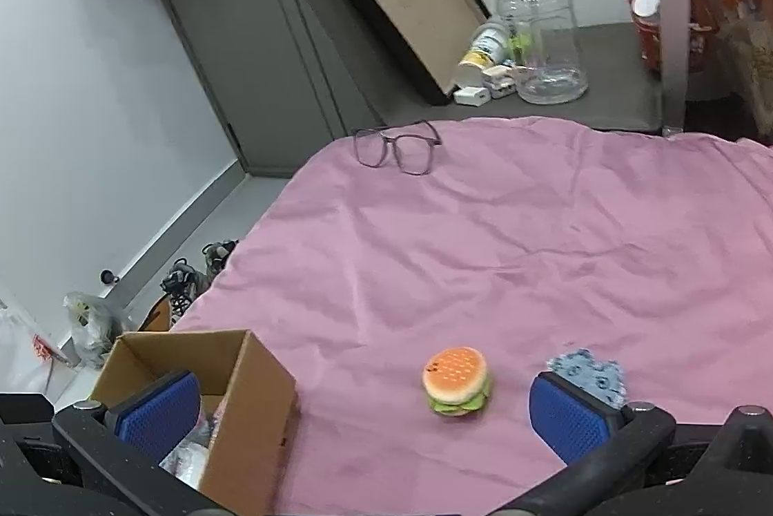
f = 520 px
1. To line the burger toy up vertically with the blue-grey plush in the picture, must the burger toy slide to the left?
no
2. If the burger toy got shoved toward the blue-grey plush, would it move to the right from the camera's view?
yes
